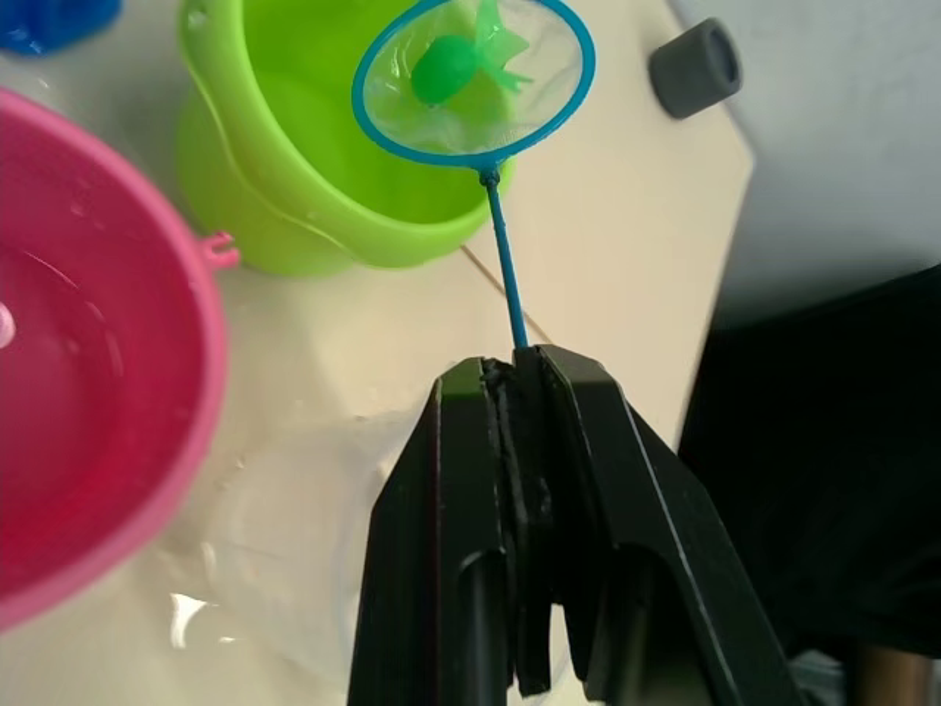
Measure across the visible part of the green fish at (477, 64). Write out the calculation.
True span ≈ 3.4 cm
Edge pixels: (430, 103), (515, 34)
Apparent span = sqrt((515 - 430)^2 + (103 - 34)^2) = 109 px
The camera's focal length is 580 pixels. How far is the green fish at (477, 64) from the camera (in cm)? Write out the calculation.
Depth = focal length * true span / apparent span = 580 * 3.4 / 109 = 18.1 cm
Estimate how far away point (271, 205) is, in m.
0.174
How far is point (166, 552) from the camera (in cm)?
19.2
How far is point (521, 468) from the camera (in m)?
0.069
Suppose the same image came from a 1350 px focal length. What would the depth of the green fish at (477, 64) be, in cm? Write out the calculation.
Depth = focal length * true span / apparent span = 1350 * 3.4 / 109 = 42.1 cm
